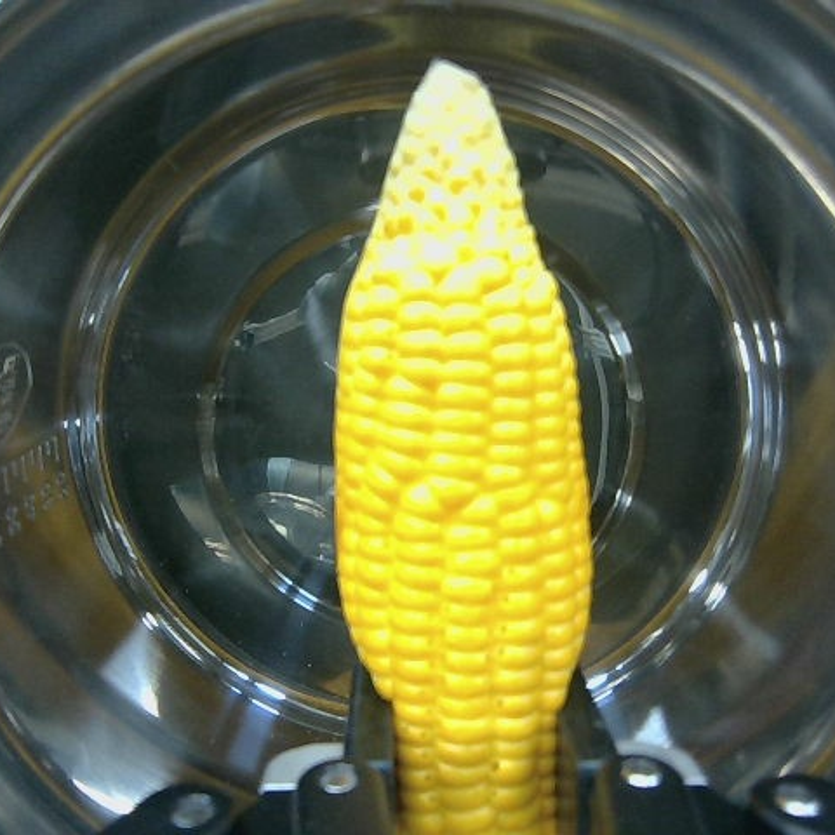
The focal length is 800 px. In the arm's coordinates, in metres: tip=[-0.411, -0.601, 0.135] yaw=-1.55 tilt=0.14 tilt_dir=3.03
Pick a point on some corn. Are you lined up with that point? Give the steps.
Corn: pixel (460, 465)
Going straight down, the gripper lands at: (463, 709)
Offset right in the picture ≈ -0.002 m
Offset up in the picture ≈ 0.058 m
Picture right, in the arm's axes = (cos(yaw), sin(yaw)) = (cos(-1.55), sin(-1.55)) = (0.021, -1.000)
Picture up, in the arm's axes = (-sin(yaw), cos(yaw)) = (1.000, 0.021)
Move = offset right * picture right + offset up * picture up = -0.002 * (0.021, -1.000) + 0.058 * (1.000, 0.021) = (0.058, 0.003) m
Goal = tip + move = (-0.411, -0.601) + (0.058, 0.003) = (-0.353, -0.598) m
Length of the move = sqrt(0.058^2 + 0.003^2) = 0.058 m
Lined up (within 0.02 m)? 0.058 >= 0.02, so no
